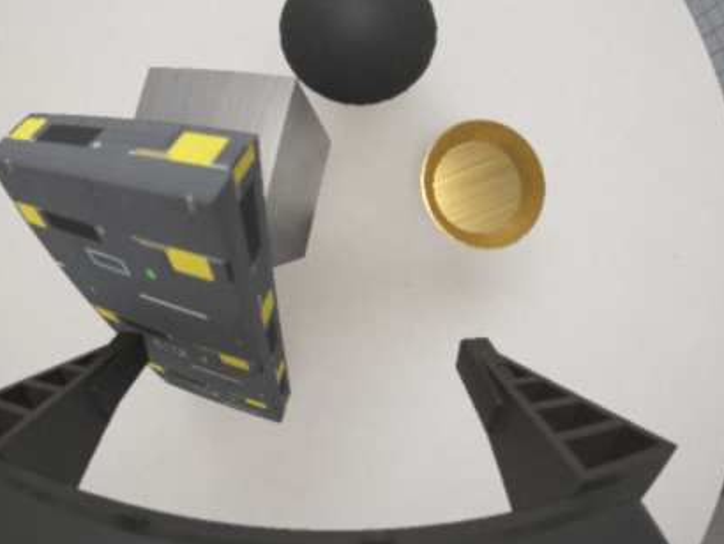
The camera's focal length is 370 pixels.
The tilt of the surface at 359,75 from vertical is 28 degrees.
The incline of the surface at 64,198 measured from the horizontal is 48 degrees.
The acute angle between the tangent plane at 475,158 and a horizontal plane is 0 degrees.
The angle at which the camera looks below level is 83 degrees.
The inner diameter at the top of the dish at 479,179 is 5.7 cm.
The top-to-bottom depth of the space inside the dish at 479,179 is 1.3 cm.
